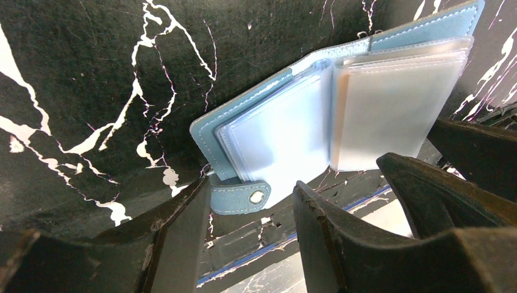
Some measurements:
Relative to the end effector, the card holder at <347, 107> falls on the right.
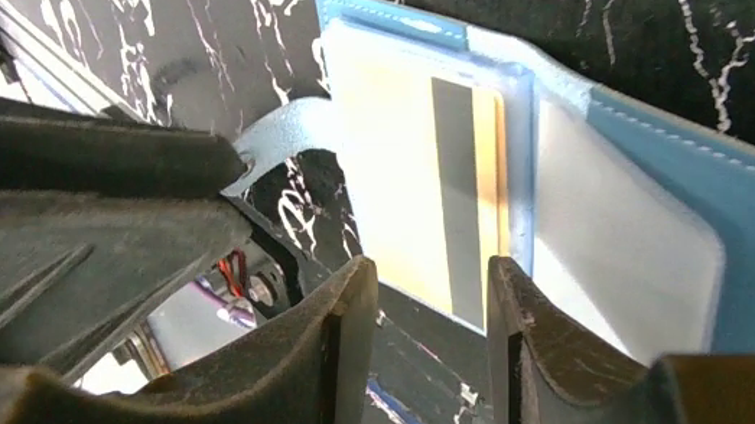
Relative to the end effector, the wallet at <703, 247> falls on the right.
